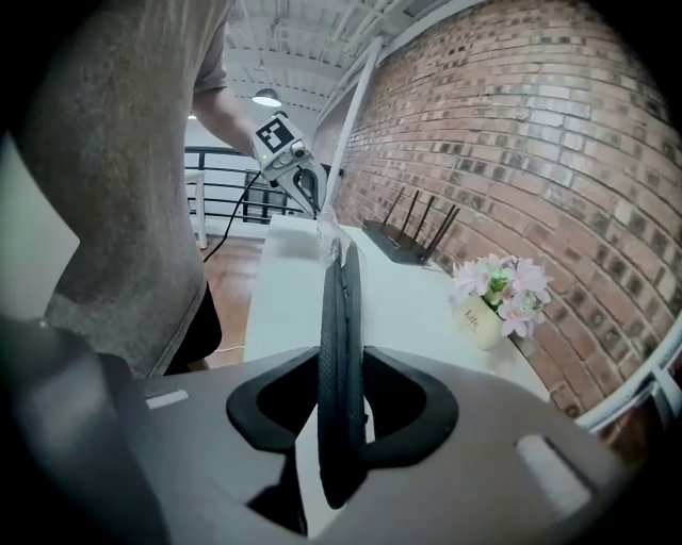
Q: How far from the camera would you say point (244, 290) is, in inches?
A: 45.5
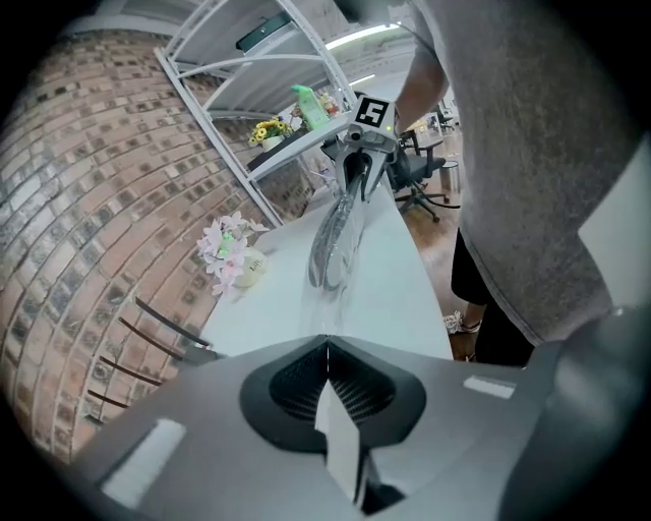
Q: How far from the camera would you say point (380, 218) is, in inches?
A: 14.4
